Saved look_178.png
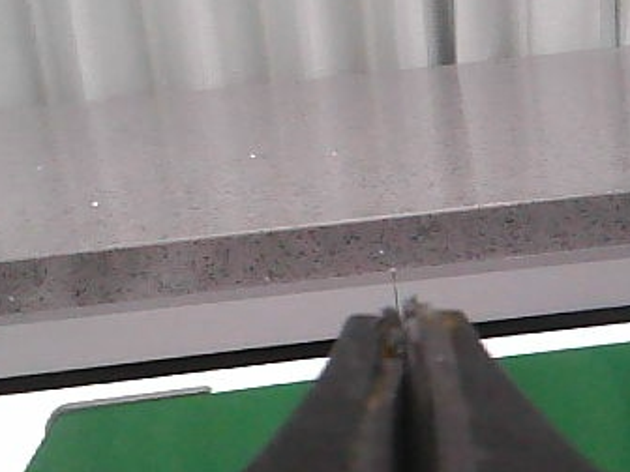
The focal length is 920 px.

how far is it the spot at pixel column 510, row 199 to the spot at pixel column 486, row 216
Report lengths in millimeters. Roughly 21 mm in a straight line.
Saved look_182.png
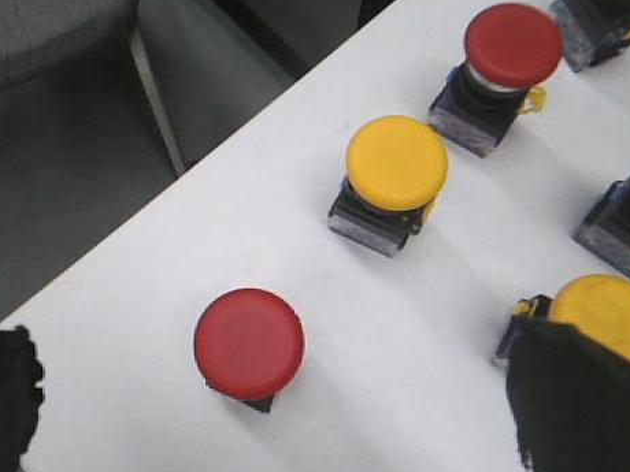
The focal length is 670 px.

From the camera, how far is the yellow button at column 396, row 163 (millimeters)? About 250 mm.
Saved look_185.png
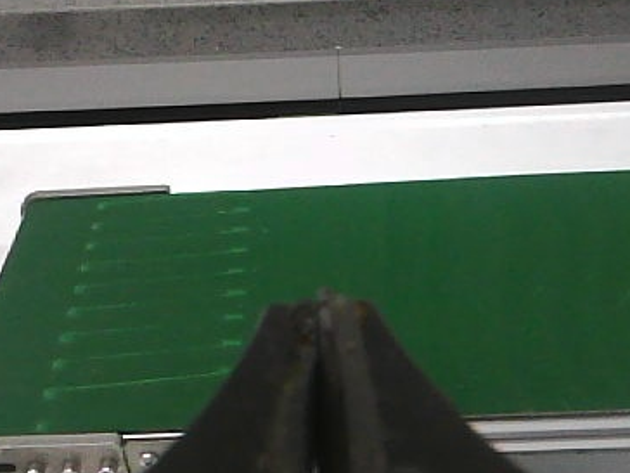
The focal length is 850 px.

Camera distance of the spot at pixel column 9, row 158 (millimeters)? I'd say 598 mm.
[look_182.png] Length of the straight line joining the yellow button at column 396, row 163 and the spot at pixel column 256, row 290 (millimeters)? roughly 70 mm
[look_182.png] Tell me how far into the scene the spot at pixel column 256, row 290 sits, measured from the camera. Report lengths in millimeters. I'd estimate 237 mm.
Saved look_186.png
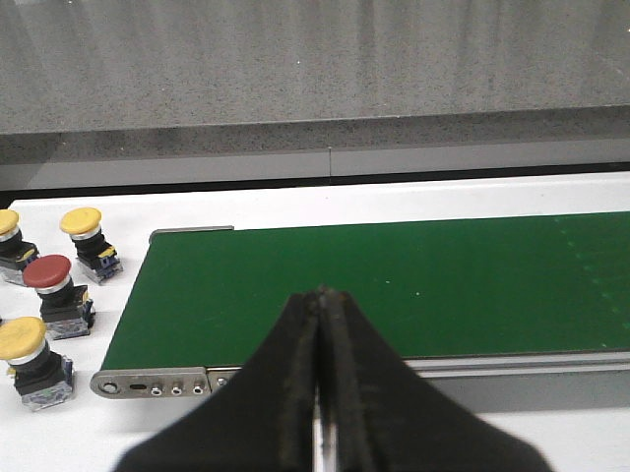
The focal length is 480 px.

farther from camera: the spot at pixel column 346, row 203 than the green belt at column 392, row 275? yep
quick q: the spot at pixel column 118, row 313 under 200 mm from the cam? nope
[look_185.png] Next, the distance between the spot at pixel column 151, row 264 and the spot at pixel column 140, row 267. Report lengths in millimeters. My estimate is 5 mm.
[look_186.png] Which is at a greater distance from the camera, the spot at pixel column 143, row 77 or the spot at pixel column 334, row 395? The spot at pixel column 143, row 77.
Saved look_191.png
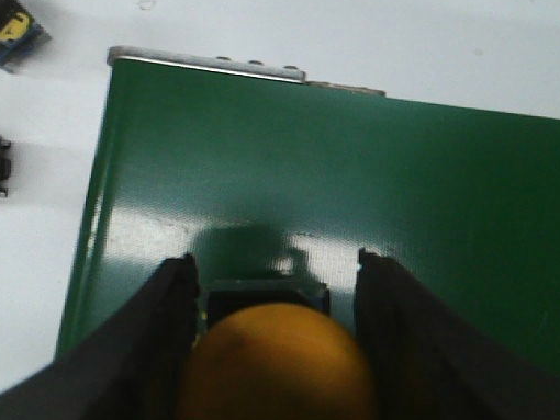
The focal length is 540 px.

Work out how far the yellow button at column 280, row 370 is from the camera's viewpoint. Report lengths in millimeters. The yellow button at column 280, row 370 sits about 100 mm away.
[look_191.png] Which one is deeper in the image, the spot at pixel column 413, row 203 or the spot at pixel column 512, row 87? That would be the spot at pixel column 512, row 87.
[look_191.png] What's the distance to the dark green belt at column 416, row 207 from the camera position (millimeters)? About 213 mm from the camera.
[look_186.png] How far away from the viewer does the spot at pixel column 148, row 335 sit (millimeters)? About 360 mm from the camera.
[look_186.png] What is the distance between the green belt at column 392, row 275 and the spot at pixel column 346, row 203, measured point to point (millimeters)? Around 208 mm, point to point.
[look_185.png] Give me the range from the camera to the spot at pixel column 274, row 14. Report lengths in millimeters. It's 561 mm away.
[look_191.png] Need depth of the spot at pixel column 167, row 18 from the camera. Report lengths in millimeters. 282 mm or so.
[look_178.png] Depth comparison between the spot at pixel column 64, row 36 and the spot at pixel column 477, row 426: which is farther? The spot at pixel column 64, row 36 sits farther back.
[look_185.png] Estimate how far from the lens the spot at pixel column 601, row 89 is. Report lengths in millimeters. Estimated at 617 mm.
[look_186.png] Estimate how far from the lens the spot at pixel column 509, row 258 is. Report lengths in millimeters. 403 mm from the camera.
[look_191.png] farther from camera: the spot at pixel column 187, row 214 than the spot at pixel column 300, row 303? yep
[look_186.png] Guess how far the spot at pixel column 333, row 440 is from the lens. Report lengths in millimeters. It's roughly 88 mm from the lens.
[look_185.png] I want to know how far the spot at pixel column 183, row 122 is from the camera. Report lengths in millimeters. Roughly 629 mm from the viewpoint.
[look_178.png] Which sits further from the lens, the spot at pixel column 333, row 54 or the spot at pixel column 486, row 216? Probably the spot at pixel column 333, row 54.
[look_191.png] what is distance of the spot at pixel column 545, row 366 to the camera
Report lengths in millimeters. About 210 mm.
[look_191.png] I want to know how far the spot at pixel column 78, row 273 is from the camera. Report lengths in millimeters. The camera is 206 mm from the spot at pixel column 78, row 273.
